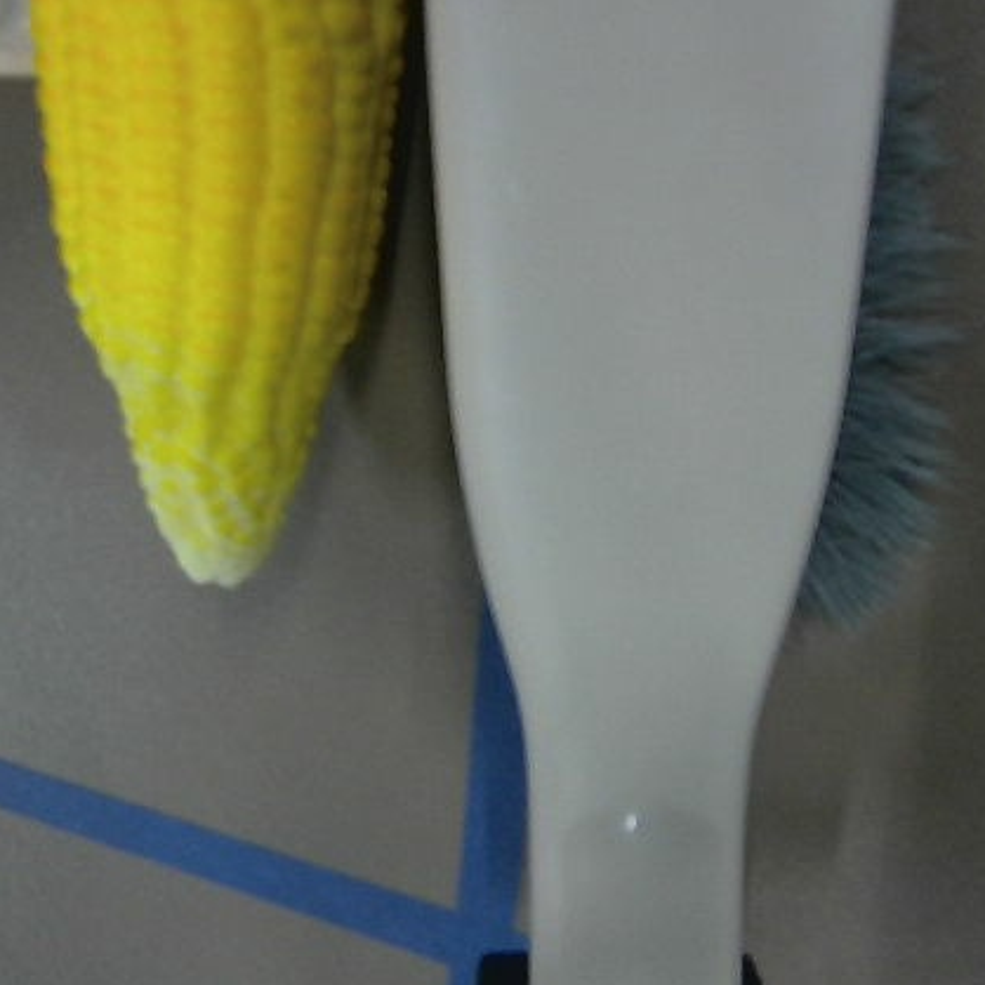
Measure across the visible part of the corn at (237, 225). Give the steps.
Actual size: about 3.9 cm
Edges: (55, 225), (380, 225)
Size in the image = 380 - 55 = 325 px
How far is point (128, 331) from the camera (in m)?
0.130
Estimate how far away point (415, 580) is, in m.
0.167
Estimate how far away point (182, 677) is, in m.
0.186
